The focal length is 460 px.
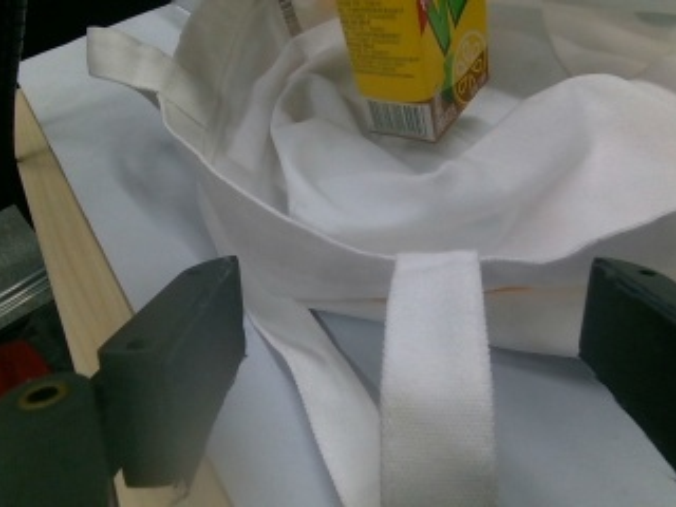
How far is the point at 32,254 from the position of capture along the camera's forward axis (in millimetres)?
1320

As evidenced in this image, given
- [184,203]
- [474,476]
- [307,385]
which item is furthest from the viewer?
[184,203]

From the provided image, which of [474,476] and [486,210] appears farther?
[486,210]

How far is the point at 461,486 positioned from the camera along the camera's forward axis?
67 millimetres

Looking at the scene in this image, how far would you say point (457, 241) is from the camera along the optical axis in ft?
0.541

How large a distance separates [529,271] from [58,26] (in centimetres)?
102.0

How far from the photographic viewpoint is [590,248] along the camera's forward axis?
102mm

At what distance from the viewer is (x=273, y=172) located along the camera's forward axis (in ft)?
0.714

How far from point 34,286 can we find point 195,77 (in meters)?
1.241

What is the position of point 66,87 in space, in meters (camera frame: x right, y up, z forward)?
(-0.238, 0.146, 0.421)

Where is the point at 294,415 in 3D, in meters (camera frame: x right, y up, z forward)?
(-0.016, -0.060, 0.171)

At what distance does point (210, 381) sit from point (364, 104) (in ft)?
0.717

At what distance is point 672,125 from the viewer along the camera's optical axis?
0.172m

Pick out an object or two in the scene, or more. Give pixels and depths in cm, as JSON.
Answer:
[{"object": "bag", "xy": [581, 172], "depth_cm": 18.4}]

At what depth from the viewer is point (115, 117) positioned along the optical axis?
0.362 meters

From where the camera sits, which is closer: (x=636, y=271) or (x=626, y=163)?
(x=636, y=271)

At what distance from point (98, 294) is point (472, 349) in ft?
0.763

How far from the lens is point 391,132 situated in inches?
8.95
